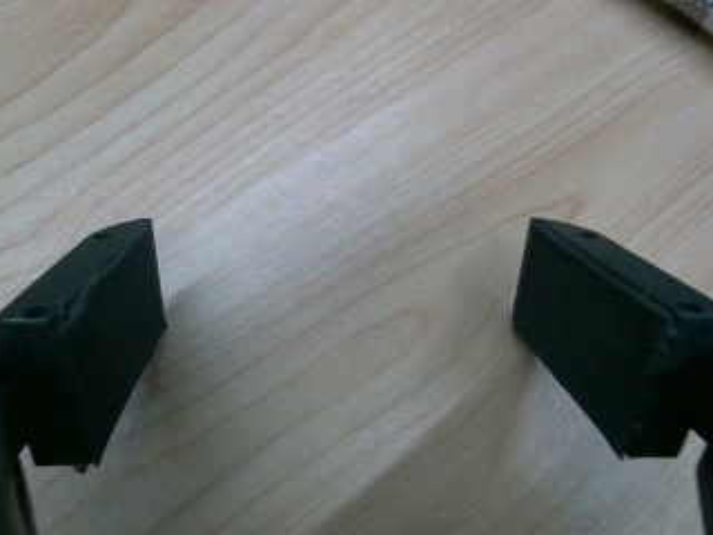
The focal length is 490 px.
> Estimate how far from the lens the point at column 14, row 188 is. Give it in cm. Reply in plain English.
Looking through the camera, the point at column 14, row 188 is about 10.8 cm away.
> depth of the point at column 538, row 228
Give it in cm. Reply in plain English.
The point at column 538, row 228 lies at roughly 9.3 cm from the camera.
> What's the distance to the point at column 540, row 302 from the camera position? Give it in cm. Reply in plain English.
The point at column 540, row 302 sits 9.4 cm from the camera.
